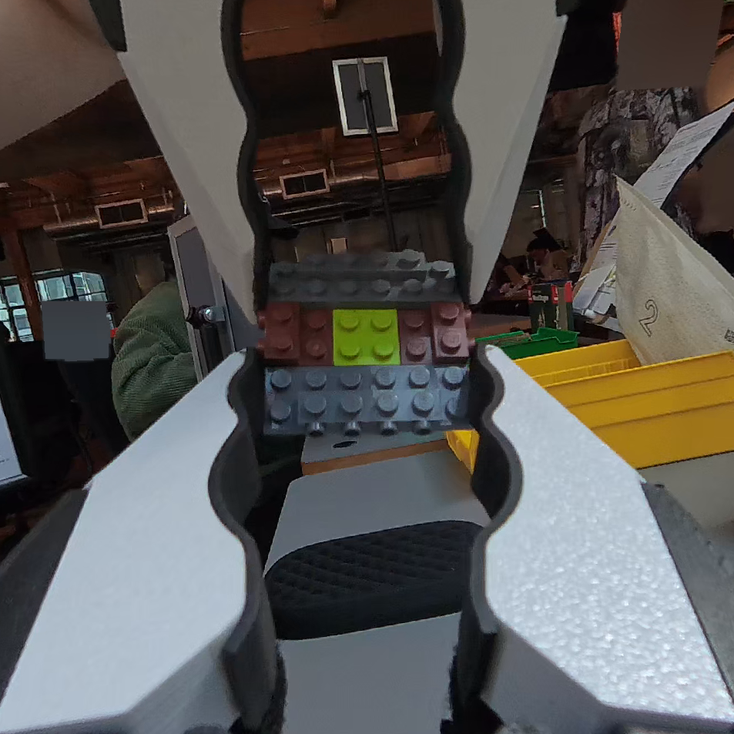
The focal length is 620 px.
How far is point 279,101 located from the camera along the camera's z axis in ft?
16.846

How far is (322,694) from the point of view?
0.337 m

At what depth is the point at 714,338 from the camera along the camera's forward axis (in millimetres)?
594

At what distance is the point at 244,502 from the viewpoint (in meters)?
0.108

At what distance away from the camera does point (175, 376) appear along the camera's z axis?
1.090 metres

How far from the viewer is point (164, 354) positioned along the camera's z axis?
3.703 ft

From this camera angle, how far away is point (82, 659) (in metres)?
0.066

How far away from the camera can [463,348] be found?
0.146m

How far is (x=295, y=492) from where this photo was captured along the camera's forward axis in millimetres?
744
